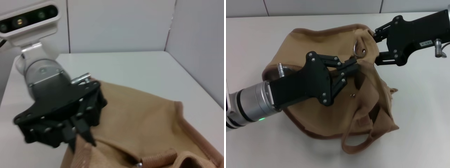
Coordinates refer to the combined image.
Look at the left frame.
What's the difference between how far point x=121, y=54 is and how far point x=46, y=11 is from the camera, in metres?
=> around 0.553m
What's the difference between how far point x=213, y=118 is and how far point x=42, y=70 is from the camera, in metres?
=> around 0.266m
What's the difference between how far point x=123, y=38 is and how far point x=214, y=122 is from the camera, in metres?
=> around 0.283m
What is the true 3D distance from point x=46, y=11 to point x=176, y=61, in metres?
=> around 0.640m
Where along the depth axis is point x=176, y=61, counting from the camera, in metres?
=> around 0.840m
